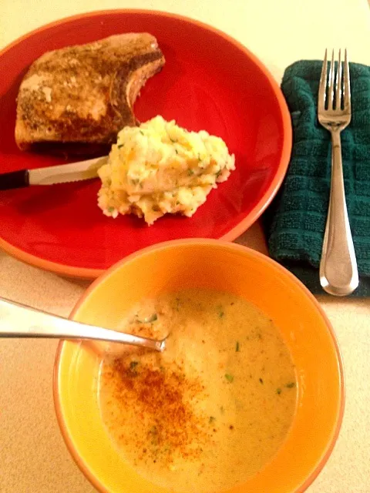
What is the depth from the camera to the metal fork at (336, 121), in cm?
42.8
